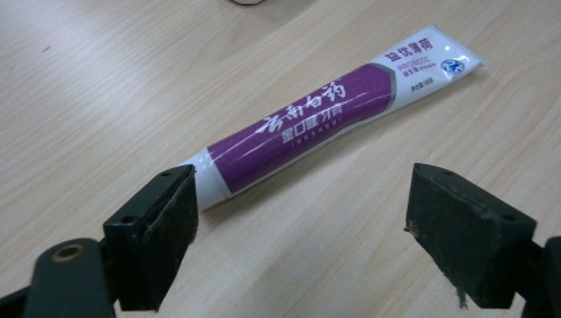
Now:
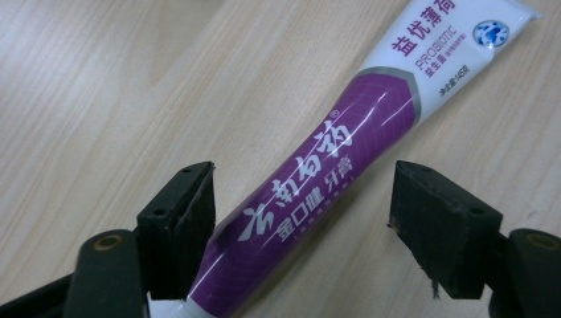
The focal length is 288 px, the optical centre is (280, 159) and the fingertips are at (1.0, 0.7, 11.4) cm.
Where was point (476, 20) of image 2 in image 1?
[445, 58]
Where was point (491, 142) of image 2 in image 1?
[446, 134]
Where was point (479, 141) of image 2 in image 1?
[437, 132]
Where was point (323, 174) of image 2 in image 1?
[321, 108]
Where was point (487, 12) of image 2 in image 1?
[453, 55]
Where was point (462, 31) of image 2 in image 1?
[434, 61]
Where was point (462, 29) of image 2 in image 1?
[434, 61]
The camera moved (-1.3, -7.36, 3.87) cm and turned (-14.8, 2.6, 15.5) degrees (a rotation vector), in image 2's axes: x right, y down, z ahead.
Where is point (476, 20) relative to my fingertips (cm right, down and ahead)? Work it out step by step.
Match in image 1: (445, 58)
Lens distortion: small
Without the rotation = (445, 58) rotated by (14.8, -2.6, -15.5) degrees = (405, -79)
Disparity in y = -79 − 20 = -99 px
Pixels from centre = -79 − 159 = -238 px
Depth = (focal length × move down − pixels from centre × move ahead) / disparity = (288 × (-7.36) − (-238) × 3.87) / (-99) = (-2119.68 − (-921.06)) / (-99) = -1198.62 / (-99) = 12.1 cm
Right of the camera = (x − centre x) × depth / focal length = (476 − 280) × 12.1 / 288 = 8.2 cm
Down from the camera = (y − centre y) × depth / focal length = (20 − 159) × 12.1 / 288 = -5.8 cm
From the fingertips = (right, down, depth) − fingertips = (8.2, -5.8, 12.1) − (1.0, 0.7, 11.4) = (7.2, -6.5, 0.7) cm
If I closed now, would that point be between the fingertips? no
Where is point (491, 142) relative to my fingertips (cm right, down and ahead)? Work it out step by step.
Match in image 1: (446, 134)
Lens distortion: small
Without the rotation = (446, 134) rotated by (14.8, -2.6, -15.5) degrees = (418, 13)
Disparity in y = 13 − 142 = -129 px
Pixels from centre = 13 − 159 = -146 px
Depth = (focal length × move down − pixels from centre × move ahead) / disparity = (288 × (-7.36) − (-146) × 3.87) / (-129) = (-2119.68 − (-565.02)) / (-129) = -1554.66 / (-129) = 12.1 cm
Right of the camera = (x − centre x) × depth / focal length = (491 − 280) × 12.1 / 288 = 8.9 cm
Down from the camera = (y − centre y) × depth / focal length = (142 − 159) × 12.1 / 288 = -0.7 cm
From the fingertips = (right, down, depth) − fingertips = (8.9, -0.7, 12.1) − (1.0, 0.7, 11.4) = (7.9, -1.4, 0.7) cm
If I closed now, would that point be between the fingertips? no
